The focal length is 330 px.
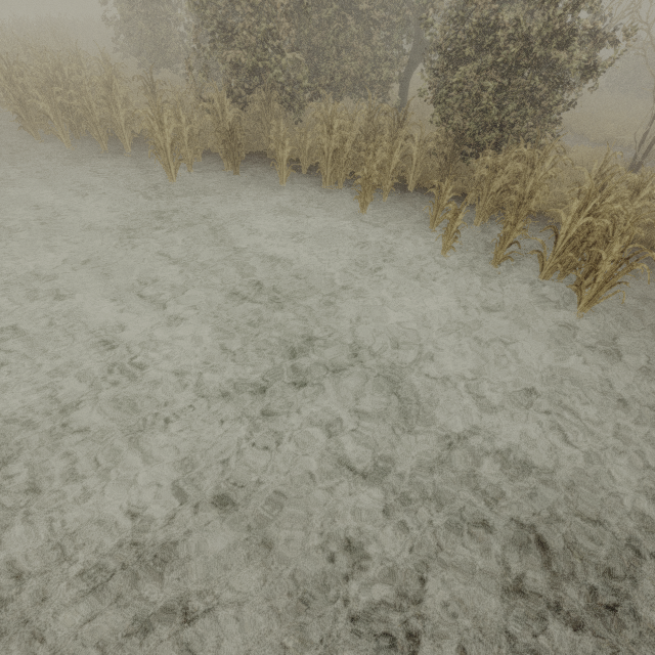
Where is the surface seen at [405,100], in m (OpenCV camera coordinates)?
(3.36, -9.72, 14.05)

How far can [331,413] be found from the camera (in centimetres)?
416

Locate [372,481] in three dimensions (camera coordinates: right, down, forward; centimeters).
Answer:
(49, 169, 359)

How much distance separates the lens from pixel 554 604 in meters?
2.91

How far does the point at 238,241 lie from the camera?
695cm

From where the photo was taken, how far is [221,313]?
17.6 feet

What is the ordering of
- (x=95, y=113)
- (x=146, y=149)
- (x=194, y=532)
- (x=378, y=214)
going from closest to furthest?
(x=194, y=532) < (x=378, y=214) < (x=95, y=113) < (x=146, y=149)

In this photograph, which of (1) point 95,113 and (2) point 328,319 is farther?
(1) point 95,113

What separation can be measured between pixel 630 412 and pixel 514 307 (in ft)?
7.35

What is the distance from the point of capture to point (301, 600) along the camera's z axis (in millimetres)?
2832

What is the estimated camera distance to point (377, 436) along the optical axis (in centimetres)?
397

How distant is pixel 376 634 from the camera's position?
2707mm

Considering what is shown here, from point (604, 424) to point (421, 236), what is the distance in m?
4.89

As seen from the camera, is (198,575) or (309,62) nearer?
(198,575)

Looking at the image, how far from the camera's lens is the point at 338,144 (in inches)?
323

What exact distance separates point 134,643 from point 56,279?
5540 millimetres

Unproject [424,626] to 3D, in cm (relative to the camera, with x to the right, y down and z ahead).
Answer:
(81, 252, 275)

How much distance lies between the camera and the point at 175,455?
3.66m

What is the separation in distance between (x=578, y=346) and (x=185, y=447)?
5972 mm

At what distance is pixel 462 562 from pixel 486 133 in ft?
31.0

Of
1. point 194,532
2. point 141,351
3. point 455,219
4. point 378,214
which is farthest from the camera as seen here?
point 378,214

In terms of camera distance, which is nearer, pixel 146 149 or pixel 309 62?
pixel 146 149

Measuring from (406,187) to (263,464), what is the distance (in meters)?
8.60
